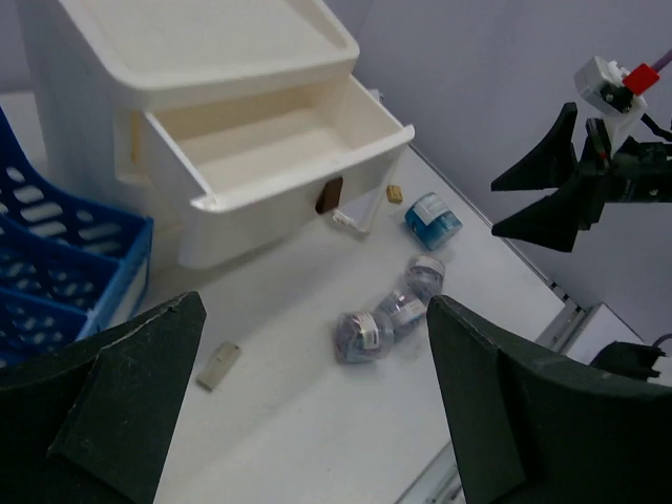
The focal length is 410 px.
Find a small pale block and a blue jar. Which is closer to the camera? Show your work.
Small pale block: at (227, 354), depth ≈ 44.3 cm
Blue jar: at (435, 225), depth ≈ 64.2 cm
Compare the depths: 44.3 < 64.2
Answer: small pale block
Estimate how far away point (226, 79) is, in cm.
32.8
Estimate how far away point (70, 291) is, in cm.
37.6
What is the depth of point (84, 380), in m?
0.080
